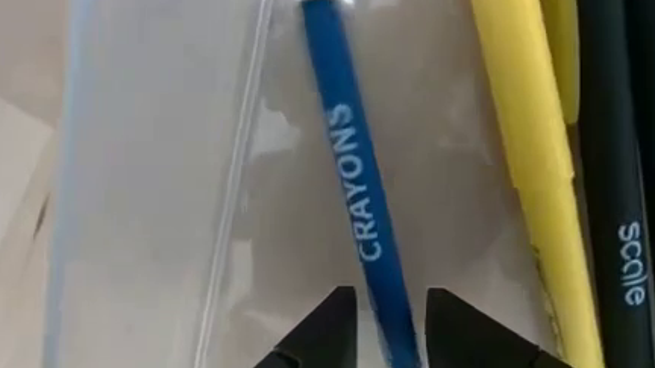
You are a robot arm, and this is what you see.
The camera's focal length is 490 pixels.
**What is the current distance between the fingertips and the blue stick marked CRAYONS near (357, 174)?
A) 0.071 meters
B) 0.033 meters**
B)

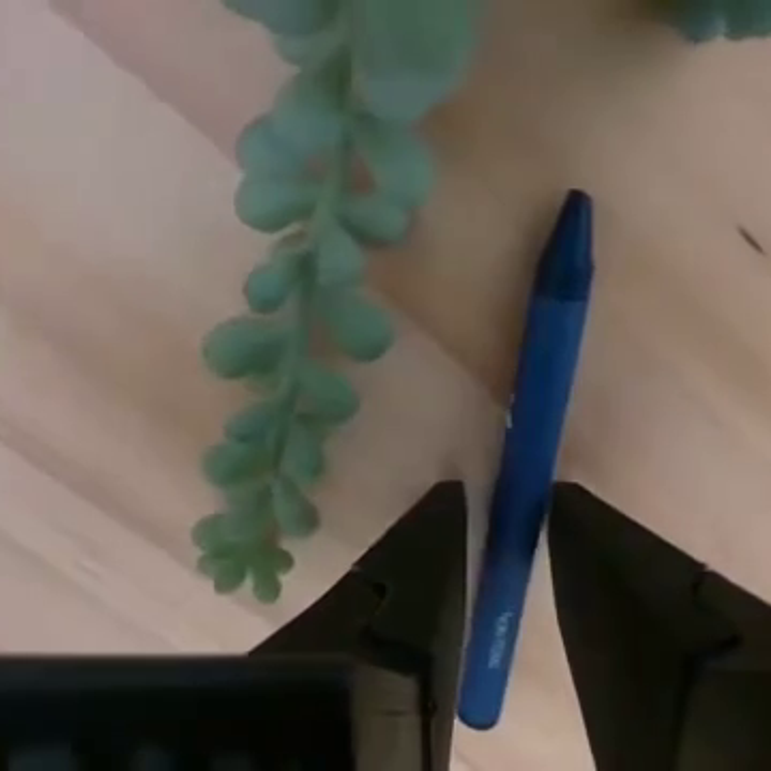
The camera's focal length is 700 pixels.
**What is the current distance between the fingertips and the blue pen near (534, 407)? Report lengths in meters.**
0.020 meters

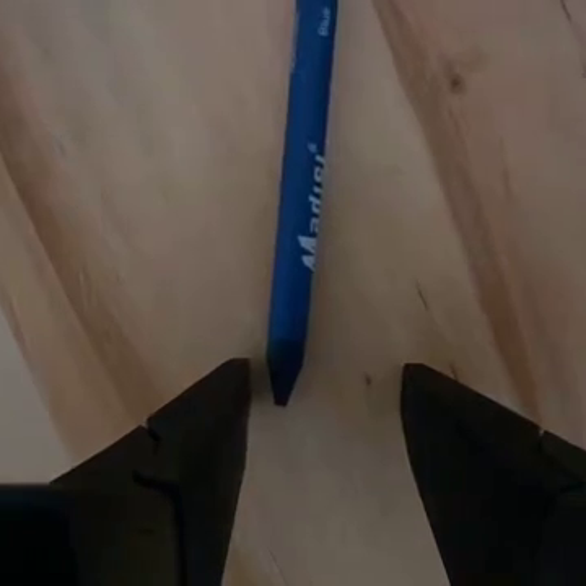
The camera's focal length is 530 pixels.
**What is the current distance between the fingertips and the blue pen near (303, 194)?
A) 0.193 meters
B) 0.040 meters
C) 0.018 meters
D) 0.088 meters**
B)

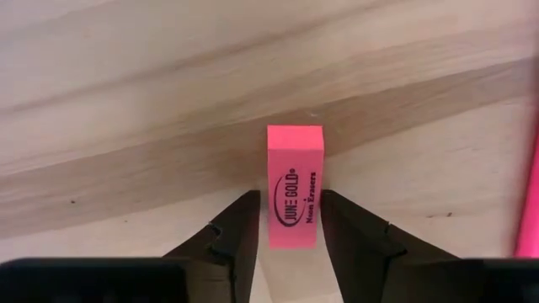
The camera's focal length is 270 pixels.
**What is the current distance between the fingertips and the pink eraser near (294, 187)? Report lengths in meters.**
0.011 meters

